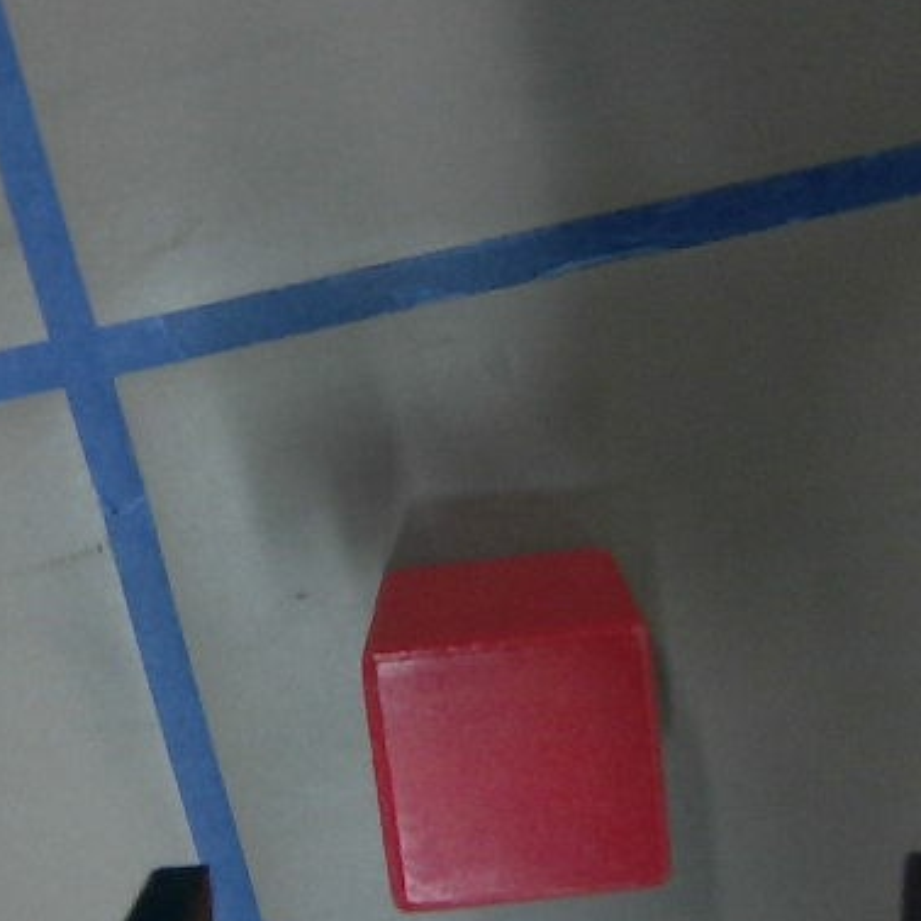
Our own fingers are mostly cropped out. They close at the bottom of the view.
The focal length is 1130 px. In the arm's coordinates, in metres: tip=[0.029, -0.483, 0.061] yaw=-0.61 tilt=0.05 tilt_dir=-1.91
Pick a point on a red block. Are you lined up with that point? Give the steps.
Red block: pixel (508, 668)
Spot straight below the gripper: (533, 786)
Offset right in the picture ~ -0.004 m
Offset up in the picture ~ 0.022 m
Picture right, in the arm's axes = (cos(yaw), sin(yaw)) = (cos(-0.61), sin(-0.61)) = (0.820, -0.573)
Picture up, in the arm's axes = (-sin(yaw), cos(yaw)) = (0.573, 0.820)
Move = offset right * picture right + offset up * picture up = -0.004 * (0.820, -0.573) + 0.022 * (0.573, 0.820) = (0.009, 0.020) m
Target = tip + move = (0.029, -0.483) + (0.009, 0.020) = (0.038, -0.463) m
Length of the move = sqrt(0.009**2 + 0.020**2) = 0.022 m
Lined up (within 0.02 m)? 0.022 >= 0.02, so no
